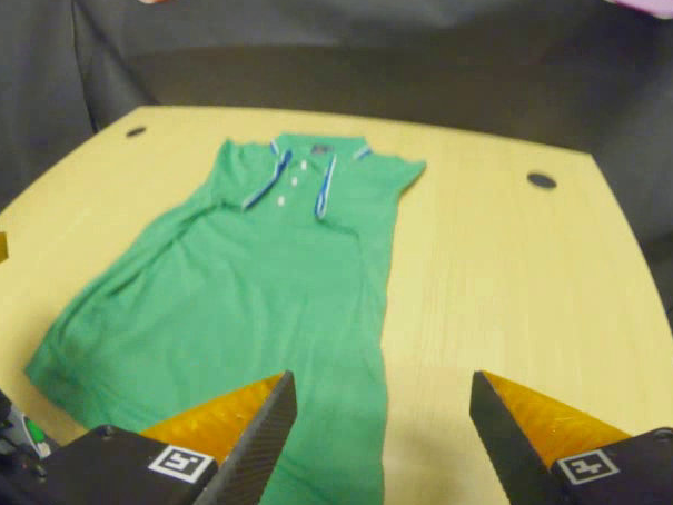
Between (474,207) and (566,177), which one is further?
(566,177)

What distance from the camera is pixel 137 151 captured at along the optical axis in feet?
1.99

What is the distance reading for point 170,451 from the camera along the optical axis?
75 mm

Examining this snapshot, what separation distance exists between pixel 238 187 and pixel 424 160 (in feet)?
0.96

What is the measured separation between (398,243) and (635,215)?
20.78 inches

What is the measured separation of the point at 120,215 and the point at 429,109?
577 millimetres

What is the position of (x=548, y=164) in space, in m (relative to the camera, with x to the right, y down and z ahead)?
(0.389, -0.182, 0.551)

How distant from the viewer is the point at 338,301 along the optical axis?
1.155 ft

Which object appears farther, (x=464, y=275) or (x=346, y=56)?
(x=346, y=56)

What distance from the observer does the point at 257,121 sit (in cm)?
67.5

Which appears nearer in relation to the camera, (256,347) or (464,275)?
(256,347)

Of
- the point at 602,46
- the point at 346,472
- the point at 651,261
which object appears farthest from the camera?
the point at 651,261

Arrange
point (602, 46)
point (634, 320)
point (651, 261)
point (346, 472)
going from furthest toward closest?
point (651, 261), point (602, 46), point (634, 320), point (346, 472)

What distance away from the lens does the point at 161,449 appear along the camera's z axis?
75 millimetres

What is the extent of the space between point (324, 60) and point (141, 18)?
0.50m

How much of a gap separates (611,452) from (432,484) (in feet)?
0.71

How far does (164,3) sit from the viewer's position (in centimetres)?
52.7

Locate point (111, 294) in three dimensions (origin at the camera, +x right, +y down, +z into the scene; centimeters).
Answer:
(-26.1, 5.9, 34.8)

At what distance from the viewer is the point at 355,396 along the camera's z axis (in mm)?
279

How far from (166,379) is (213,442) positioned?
23.6 cm

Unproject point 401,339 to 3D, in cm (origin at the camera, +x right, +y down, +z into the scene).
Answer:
(5.8, 9.3, 32.0)

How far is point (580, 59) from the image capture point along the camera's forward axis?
0.41 m

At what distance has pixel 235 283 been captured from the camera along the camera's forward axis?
36.7cm
